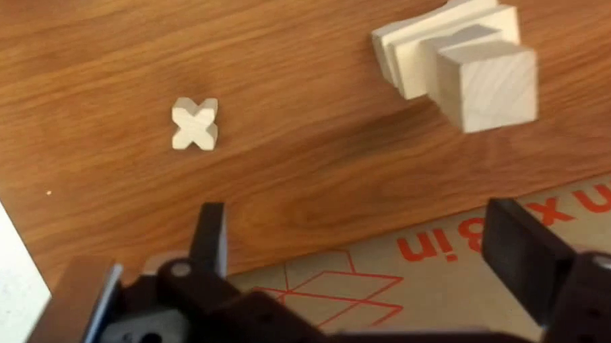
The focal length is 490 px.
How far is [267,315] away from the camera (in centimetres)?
9.2

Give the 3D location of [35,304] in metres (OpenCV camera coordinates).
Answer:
(-0.672, 0.331, 1.194)

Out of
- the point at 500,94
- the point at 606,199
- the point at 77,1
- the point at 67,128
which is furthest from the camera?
the point at 606,199

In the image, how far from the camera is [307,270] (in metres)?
0.346

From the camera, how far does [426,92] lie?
0.835ft

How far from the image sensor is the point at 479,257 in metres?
0.320

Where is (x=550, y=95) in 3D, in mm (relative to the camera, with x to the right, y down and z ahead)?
(147, -46, 308)

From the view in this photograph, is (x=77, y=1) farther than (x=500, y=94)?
Yes

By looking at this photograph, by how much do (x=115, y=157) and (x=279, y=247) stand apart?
12.4cm

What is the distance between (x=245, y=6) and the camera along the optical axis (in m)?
0.276

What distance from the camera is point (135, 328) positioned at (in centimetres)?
10.9

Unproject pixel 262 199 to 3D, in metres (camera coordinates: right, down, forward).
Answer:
(-0.029, 0.018, 0.323)

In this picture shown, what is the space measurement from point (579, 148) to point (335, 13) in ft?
0.582

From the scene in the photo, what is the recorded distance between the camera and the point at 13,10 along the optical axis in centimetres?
26.8

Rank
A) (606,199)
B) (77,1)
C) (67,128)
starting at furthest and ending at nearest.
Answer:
(606,199) → (67,128) → (77,1)

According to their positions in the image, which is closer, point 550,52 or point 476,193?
point 550,52

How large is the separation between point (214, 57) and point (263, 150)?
0.211 ft

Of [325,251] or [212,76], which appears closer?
[212,76]

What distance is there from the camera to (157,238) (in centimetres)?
33.0

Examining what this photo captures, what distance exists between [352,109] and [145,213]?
0.151 m

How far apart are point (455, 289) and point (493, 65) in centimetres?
16.2

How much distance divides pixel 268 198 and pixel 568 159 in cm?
19.2

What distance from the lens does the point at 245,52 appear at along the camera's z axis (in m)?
0.286
